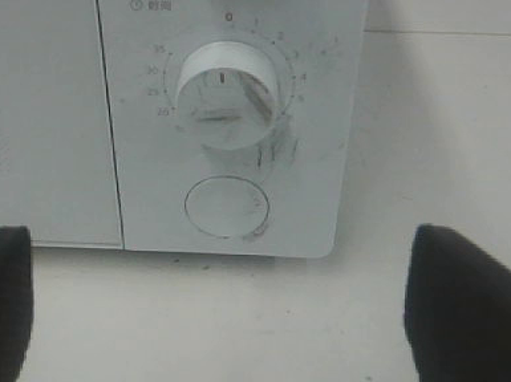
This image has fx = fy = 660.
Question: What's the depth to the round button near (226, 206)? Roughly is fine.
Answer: 28 cm

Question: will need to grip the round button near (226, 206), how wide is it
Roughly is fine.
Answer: 4 cm

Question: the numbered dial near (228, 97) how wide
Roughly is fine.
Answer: 4 cm

